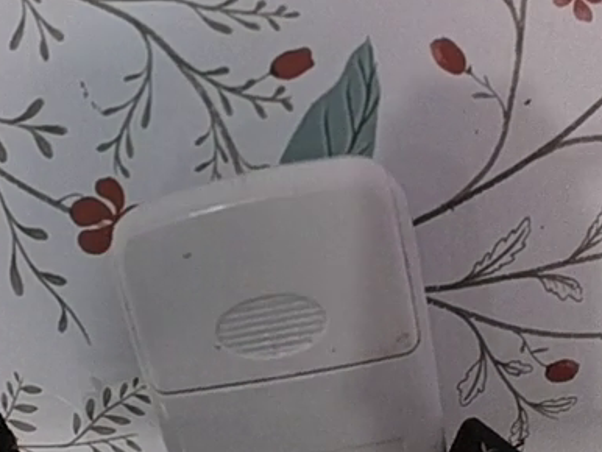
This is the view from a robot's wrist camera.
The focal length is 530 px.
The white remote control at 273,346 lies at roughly 3.3 inches from the camera.
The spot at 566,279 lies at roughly 4.1 inches from the camera.
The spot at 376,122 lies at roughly 3.9 inches from the camera.
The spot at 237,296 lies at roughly 3.2 inches from the camera.
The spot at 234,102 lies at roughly 4.0 inches from the camera.
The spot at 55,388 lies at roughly 4.5 inches from the camera.
